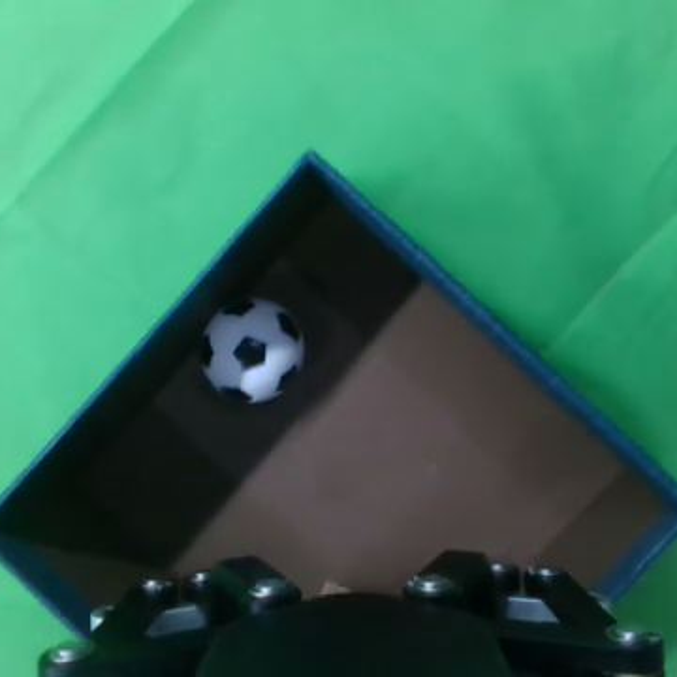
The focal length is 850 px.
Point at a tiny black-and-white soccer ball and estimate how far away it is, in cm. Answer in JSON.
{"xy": [254, 335], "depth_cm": 26.8}
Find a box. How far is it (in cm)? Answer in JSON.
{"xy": [429, 450], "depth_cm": 30.6}
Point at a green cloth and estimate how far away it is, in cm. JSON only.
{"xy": [668, 166], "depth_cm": 30.5}
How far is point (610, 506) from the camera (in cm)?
30.2
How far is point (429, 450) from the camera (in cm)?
30.6
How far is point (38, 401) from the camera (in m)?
0.312
